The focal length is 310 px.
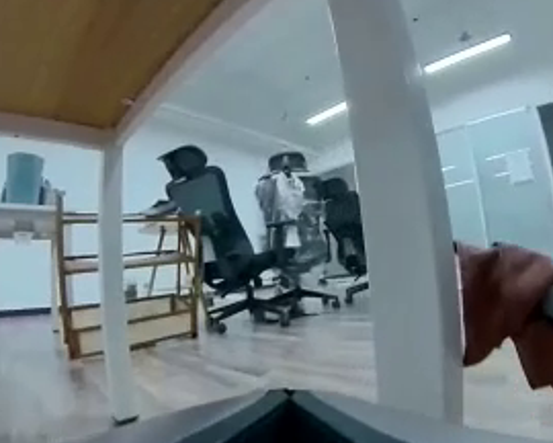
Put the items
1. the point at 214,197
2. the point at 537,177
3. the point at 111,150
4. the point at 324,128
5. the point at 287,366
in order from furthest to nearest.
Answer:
the point at 324,128
the point at 537,177
the point at 214,197
the point at 287,366
the point at 111,150

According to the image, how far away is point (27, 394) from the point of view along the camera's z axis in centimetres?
75.3

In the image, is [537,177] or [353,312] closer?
[353,312]

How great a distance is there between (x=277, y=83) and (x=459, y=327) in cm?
582.5

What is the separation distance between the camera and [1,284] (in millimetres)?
2856

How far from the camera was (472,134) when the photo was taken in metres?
4.377

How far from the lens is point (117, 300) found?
680mm

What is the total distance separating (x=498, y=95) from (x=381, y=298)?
5.558 metres

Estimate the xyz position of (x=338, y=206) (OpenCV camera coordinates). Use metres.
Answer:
(0.496, -0.126, 2.428)

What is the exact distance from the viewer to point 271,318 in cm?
204.2

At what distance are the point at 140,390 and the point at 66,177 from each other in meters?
3.584

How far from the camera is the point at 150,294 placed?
206.9 centimetres

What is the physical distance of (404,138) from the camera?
196mm

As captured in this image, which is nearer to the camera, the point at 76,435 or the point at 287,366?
the point at 76,435

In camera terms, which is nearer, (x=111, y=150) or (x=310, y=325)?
(x=111, y=150)

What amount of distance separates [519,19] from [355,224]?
4.581m

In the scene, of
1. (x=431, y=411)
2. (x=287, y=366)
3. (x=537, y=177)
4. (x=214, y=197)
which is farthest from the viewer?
(x=537, y=177)

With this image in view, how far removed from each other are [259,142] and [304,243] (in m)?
3.915

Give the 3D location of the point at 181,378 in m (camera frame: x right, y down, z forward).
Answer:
(-0.326, 0.528, 0.950)

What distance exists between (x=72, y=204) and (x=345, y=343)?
3654 mm

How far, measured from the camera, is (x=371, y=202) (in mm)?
212

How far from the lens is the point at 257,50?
450.0 cm

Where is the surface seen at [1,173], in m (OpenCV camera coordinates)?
(-3.194, -0.602, 2.925)
